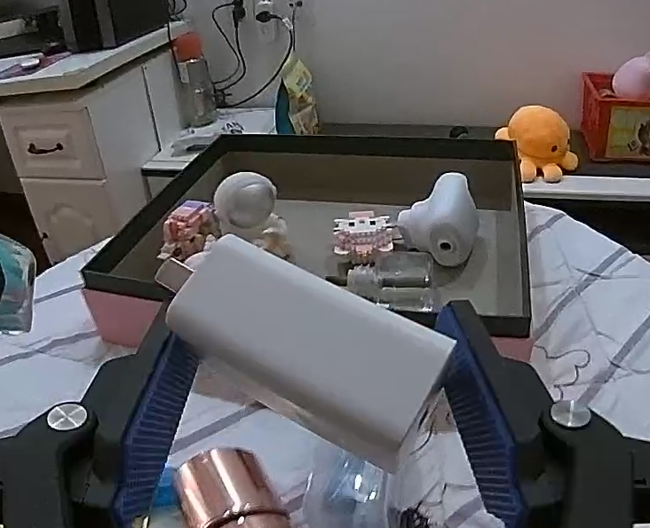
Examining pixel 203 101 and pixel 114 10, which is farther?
pixel 203 101

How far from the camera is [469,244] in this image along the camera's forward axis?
0.382m

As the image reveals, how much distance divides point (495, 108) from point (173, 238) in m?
1.183

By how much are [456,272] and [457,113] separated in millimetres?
1115

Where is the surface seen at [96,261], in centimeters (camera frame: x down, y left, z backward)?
(0.2, 15.2, -34.4)

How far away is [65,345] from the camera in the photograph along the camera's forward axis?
35.1 cm

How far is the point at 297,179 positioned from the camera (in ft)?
1.634

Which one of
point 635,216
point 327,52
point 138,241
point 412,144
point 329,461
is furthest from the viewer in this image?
point 327,52

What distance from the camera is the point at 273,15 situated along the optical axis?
1341 millimetres

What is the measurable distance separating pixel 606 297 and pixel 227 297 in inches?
12.63

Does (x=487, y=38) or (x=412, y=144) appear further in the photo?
(x=487, y=38)

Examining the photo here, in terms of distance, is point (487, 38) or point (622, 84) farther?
point (487, 38)

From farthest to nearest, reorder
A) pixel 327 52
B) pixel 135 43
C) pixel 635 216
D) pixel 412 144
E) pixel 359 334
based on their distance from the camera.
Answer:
pixel 327 52 → pixel 135 43 → pixel 635 216 → pixel 412 144 → pixel 359 334

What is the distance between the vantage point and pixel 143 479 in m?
0.077

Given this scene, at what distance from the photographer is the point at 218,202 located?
393 mm

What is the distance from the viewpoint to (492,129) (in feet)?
4.355

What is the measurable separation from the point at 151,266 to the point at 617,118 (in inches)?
43.41

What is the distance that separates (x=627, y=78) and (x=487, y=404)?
1279 millimetres

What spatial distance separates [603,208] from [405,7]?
692mm

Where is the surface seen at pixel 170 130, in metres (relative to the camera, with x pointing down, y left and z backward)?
(-0.350, 0.414, -1.390)

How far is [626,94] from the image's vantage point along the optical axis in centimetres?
108.4

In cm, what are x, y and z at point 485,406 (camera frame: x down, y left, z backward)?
(2.4, -2.6, -8.6)

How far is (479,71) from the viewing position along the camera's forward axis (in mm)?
1310
